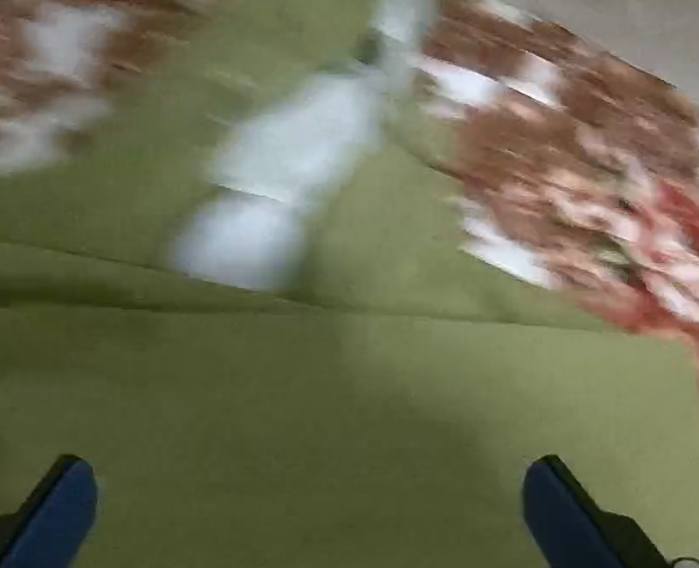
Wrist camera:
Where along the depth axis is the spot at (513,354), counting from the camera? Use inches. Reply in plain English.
Looks like 10.5 inches.
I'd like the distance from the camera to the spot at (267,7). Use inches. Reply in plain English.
The camera is 16.7 inches from the spot at (267,7).
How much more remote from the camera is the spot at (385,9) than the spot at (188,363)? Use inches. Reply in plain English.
6.7 inches, approximately.
